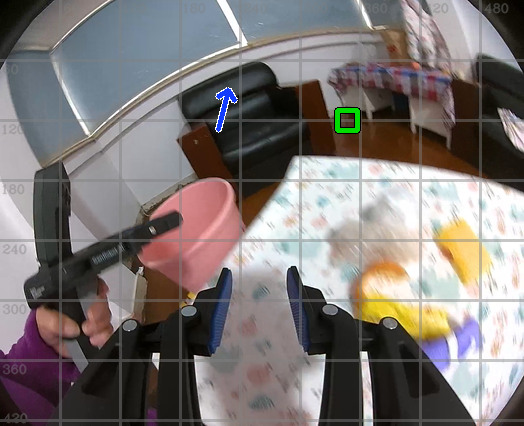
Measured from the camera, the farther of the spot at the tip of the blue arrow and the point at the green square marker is the point at the green square marker.
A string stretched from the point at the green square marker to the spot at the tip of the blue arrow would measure 1.17 meters.
